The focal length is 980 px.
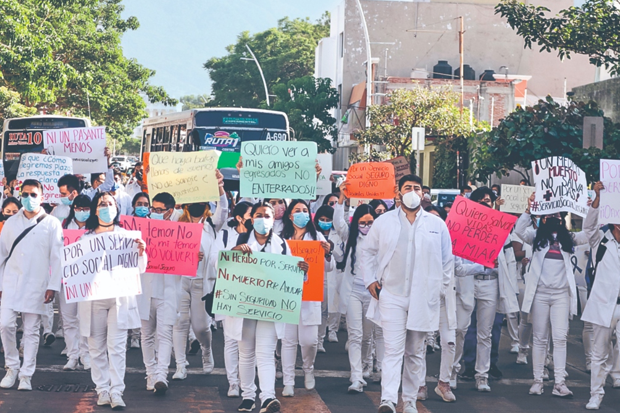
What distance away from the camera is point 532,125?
691 inches

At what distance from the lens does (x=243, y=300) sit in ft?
27.8

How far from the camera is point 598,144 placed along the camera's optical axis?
1443 centimetres

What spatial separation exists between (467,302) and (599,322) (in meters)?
1.33

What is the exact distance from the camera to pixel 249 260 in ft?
28.2

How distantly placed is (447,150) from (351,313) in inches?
1051

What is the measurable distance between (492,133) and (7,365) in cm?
1150

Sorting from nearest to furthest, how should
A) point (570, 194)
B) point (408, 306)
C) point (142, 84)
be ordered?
point (408, 306)
point (570, 194)
point (142, 84)

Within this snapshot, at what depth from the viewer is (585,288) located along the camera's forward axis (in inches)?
473

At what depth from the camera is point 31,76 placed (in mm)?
26342

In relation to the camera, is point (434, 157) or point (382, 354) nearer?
point (382, 354)

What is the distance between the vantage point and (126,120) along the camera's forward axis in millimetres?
50993

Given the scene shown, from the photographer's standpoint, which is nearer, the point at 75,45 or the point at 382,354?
the point at 382,354

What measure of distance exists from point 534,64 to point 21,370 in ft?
152

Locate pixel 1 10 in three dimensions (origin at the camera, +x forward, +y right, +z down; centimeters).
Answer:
(2241, -705, -448)

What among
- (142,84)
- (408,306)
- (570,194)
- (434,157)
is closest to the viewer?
(408,306)

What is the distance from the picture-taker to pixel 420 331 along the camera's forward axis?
8.63 m

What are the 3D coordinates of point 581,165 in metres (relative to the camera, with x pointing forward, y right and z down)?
(15.78, 4.35, -0.65)

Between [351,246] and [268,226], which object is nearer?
[268,226]

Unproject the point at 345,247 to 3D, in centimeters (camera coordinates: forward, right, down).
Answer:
(1042, 38, 43)

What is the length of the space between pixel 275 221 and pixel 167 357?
2.90 m

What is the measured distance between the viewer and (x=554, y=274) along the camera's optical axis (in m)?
9.71

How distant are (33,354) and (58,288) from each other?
0.65 metres
